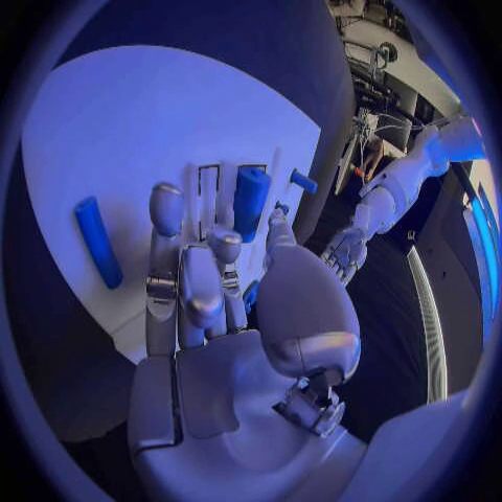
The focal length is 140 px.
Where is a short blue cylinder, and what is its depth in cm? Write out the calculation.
Location: (250, 202)
Endpoints: (234, 202), (263, 207)
Span in pixels = sqrt((263 - 234)**2 + (207 - 202)**2) = 29 px
Physical span ~ 2.7 cm
Depth = focal length * physical span / span in pixels = 140 * 2.7 / 29 = 13.0 cm
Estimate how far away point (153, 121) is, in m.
0.061
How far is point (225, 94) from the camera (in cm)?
8.5
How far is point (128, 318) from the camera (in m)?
0.103
